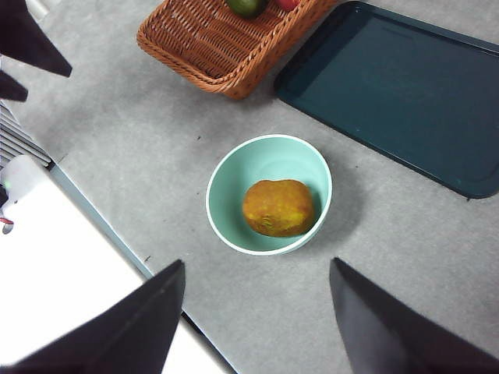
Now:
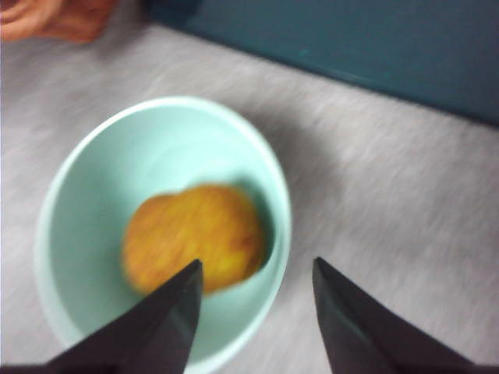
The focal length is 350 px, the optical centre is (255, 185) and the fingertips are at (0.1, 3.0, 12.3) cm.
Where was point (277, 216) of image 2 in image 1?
[324, 205]
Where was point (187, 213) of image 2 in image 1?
[280, 189]
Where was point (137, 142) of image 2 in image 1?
[259, 154]
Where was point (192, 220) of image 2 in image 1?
[282, 192]
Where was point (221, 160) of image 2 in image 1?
[300, 172]
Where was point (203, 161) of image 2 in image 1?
[290, 171]
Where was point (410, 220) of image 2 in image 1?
[396, 227]
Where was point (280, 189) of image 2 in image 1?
[329, 192]
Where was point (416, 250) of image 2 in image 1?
[396, 243]
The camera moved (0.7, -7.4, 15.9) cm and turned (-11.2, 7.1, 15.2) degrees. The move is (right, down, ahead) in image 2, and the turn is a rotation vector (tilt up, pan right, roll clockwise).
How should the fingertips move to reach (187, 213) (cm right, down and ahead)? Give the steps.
In image 1: (280, 189)
Lens distortion: small
Corrected for the turn = (280, 189) rotated by (11.2, -7.1, -15.2) degrees = (228, 120)
Disparity in y = 120 - 213 = -93 px
Pixels from centre = 120 - 185 = -65 px
Depth = (focal length · move down - pixels from centre · move ahead) / disparity = (350 · (-7.4) - (-65) · 15.9) / (-93) = (-2590 - (-1033.5)) / (-93) = -1556.5 / (-93) = 16.7 cm
Right of the camera = (x - centre x) · depth / focal length = (187 - 255) · 16.7 / 350 = -3.2 cm
Down from the camera = (y - centre y) · depth / focal length = (213 - 185) · 16.7 / 350 = 1.3 cm
Offset = (right, down, depth) - fingertips = (-3.2, 1.3, 16.7) - (0.1, 3.0, 12.3) = (-3.3, -1.7, 4.4) cm
If I closed now, would that point be between the fingertips? no
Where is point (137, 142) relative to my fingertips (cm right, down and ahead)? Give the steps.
In image 1: (259, 154)
Lens distortion: small
Corrected for the turn = (259, 154) rotated by (11.2, -7.1, -15.2) degrees = (197, 89)
Disparity in x = 197 - 137 = 60 px
Pixels from centre = 197 - 255 = -58 px
Depth = (focal length · move right - pixels from centre · move ahead) / disparity = (350 · 0.7 - (-58) · 15.9) / 60 = (245 - (-922.2)) / 60 = 1167.2 / 60 = 19.5 cm
Right of the camera = (x - centre x) · depth / focal length = (137 - 255) · 19.5 / 350 = -6.6 cm
Down from the camera = (y - centre y) · depth / focal length = (142 - 185) · 19.5 / 350 = -2.4 cm
Offset = (right, down, depth) - fingertips = (-6.6, -2.4, 19.5) - (0.1, 3.0, 12.3) = (-6.7, -5.4, 7.2) cm
If I closed now, would that point be between the fingertips? no
